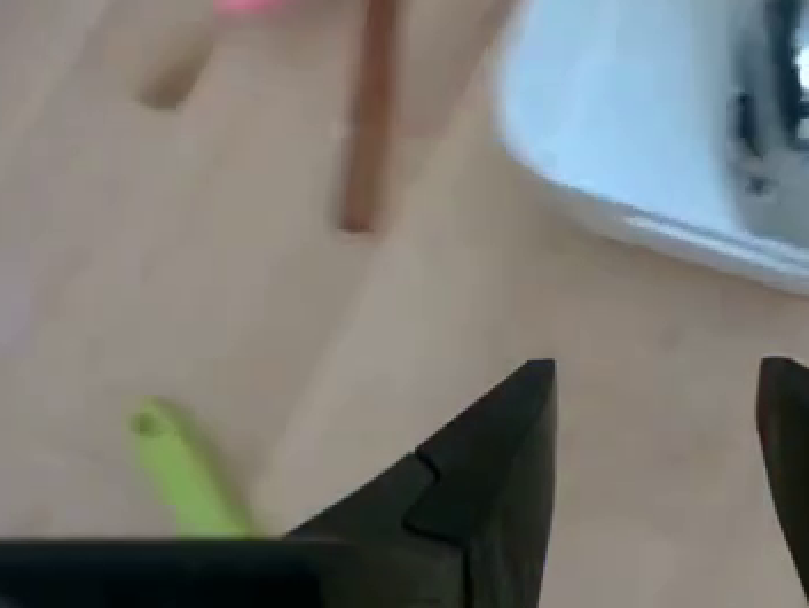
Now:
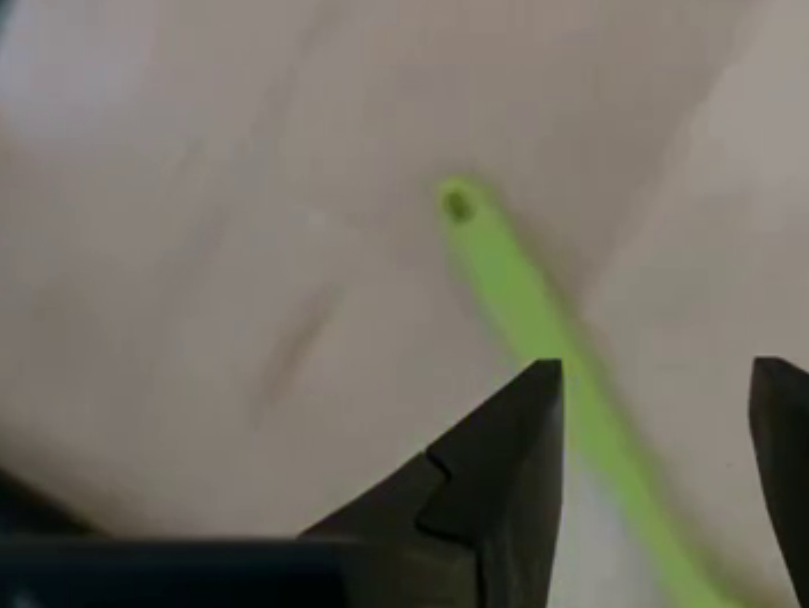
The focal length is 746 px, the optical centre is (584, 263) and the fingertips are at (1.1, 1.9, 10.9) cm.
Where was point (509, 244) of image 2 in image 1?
[184, 452]
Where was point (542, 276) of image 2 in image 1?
[217, 477]
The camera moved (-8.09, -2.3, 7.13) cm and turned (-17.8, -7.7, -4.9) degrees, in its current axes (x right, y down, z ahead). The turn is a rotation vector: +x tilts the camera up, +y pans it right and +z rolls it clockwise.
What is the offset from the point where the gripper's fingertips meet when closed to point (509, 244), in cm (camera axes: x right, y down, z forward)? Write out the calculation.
Match in image 1: (184, 452)
Lens distortion: small
Without the rotation = (184, 452) rotated by (17.8, 7.7, 4.9) degrees = (309, 184)
Disparity in x = 309 - 509 = -200 px
Pixels from centre = 309 - 584 = -275 px
Depth = (focal length * move right - pixels from centre * move ahead) / disparity = (746 * (-8.09) - (-275) * 7.13) / (-200) = (-6035.14 - (-1960.75)) / (-200) = -4074.39 / (-200) = 20.4 cm
Right of the camera = (x - centre x) * depth / focal length = (509 - 584) * 20.4 / 746 = -2.1 cm
Down from the camera = (y - centre y) * depth / focal length = (244 - 263) * 20.4 / 746 = -0.5 cm
Offset = (right, down, depth) - fingertips = (-2.1, -0.5, 20.4) - (1.1, 1.9, 10.9) = (-3.2, -2.4, 9.5) cm
Between the fingers? no
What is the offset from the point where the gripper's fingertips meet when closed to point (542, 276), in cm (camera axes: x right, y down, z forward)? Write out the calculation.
Match in image 1: (217, 477)
Lens distortion: small
Without the rotation = (217, 477) rotated by (17.8, 7.7, 4.9) degrees = (338, 210)
Disparity in x = 338 - 542 = -204 px
Pixels from centre = 338 - 584 = -246 px
Depth = (focal length * move right - pixels from centre * move ahead) / disparity = (746 * (-8.09) - (-246) * 7.13) / (-204) = (-6035.14 - (-1753.98)) / (-204) = -4281.16 / (-204) = 21.0 cm
Right of the camera = (x - centre x) * depth / focal length = (542 - 584) * 21.0 / 746 = -1.2 cm
Down from the camera = (y - centre y) * depth / focal length = (276 - 263) * 21.0 / 746 = 0.4 cm
Offset = (right, down, depth) - fingertips = (-1.2, 0.4, 21.0) - (1.1, 1.9, 10.9) = (-2.3, -1.5, 10.1) cm
Between the fingers? no
